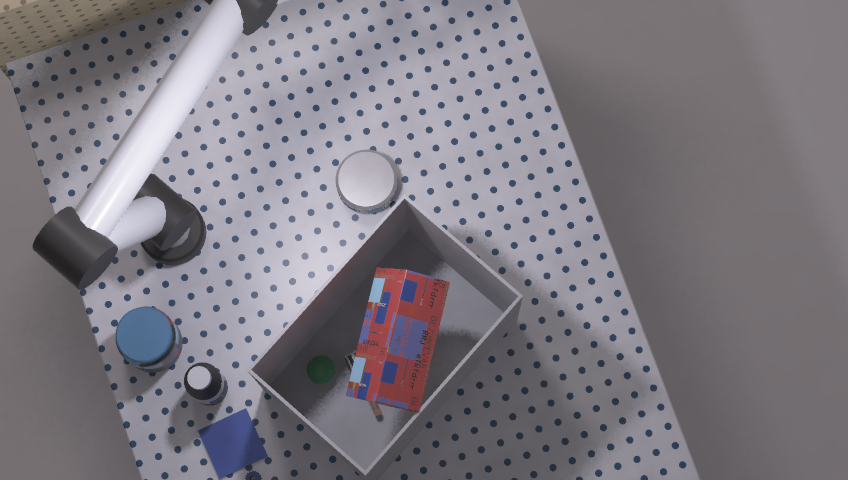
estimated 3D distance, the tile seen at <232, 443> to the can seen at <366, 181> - 0.40 metres
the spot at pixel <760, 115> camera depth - 3.41 metres
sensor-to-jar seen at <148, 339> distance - 2.61 metres
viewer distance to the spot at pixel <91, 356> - 3.35 metres
